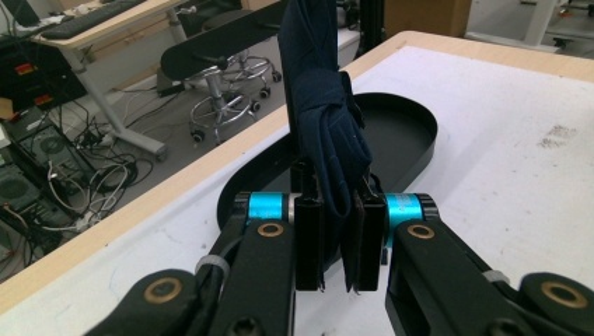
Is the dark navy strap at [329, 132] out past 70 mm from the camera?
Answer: yes
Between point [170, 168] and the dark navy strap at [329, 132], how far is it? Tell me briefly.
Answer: Straight line: 1509 mm.
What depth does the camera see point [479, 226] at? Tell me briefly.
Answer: 289 mm or so.
